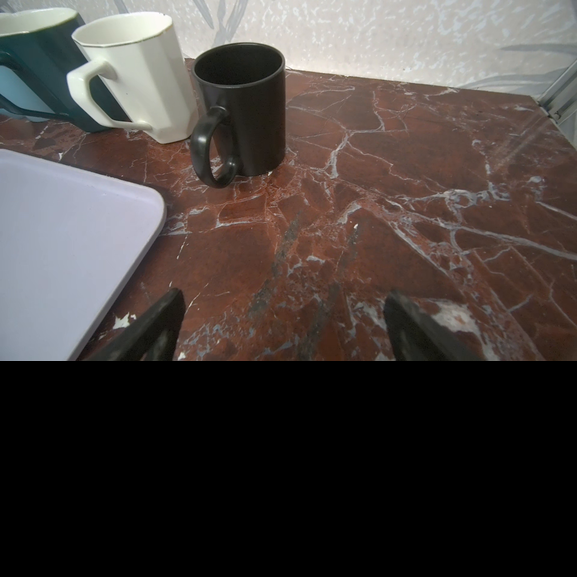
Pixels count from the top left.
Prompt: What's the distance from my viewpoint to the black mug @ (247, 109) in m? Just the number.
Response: 0.165

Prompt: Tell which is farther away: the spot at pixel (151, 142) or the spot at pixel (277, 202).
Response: spot at pixel (151, 142)

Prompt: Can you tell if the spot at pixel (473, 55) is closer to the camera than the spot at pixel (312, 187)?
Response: nope

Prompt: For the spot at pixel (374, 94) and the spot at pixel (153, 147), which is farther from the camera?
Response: spot at pixel (374, 94)

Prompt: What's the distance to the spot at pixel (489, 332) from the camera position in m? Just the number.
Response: 0.138

